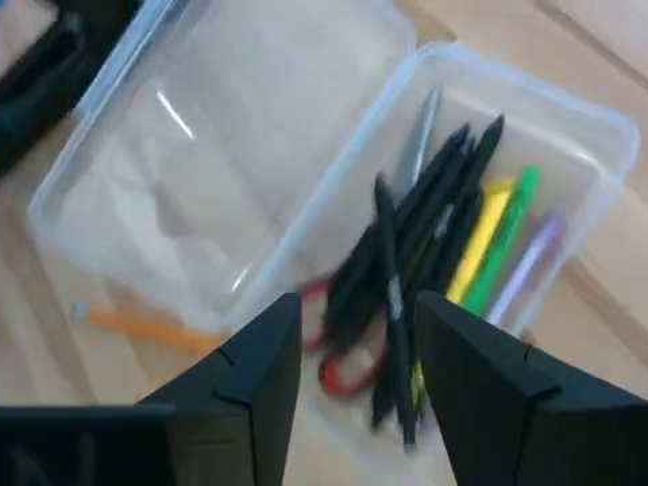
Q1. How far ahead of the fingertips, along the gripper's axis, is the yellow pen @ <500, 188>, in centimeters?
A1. 14.2

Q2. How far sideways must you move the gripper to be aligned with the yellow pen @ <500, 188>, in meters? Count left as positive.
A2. -0.086

